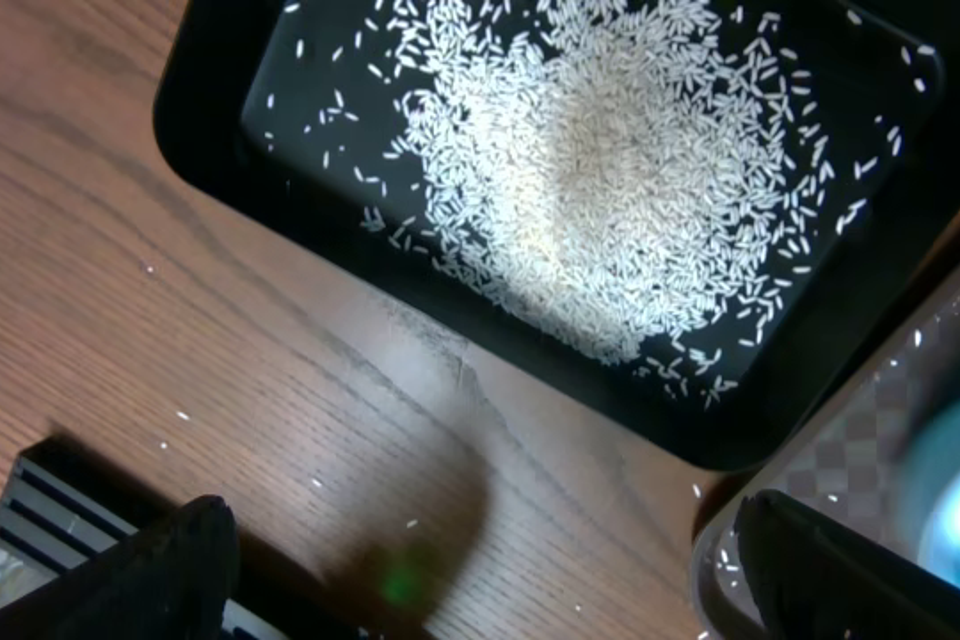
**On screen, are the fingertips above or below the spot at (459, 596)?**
above

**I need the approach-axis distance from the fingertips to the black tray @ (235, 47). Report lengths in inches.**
~7.4 in

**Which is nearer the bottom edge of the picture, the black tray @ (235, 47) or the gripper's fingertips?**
the gripper's fingertips

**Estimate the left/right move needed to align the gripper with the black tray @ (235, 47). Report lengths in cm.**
10.1 cm left

